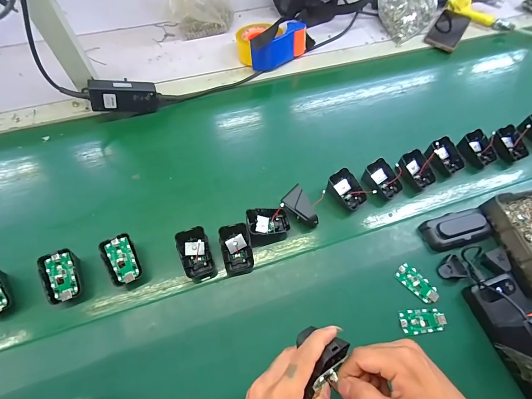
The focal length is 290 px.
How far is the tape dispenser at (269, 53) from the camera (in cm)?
65.5
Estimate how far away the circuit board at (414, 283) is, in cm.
43.0
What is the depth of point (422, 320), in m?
0.405
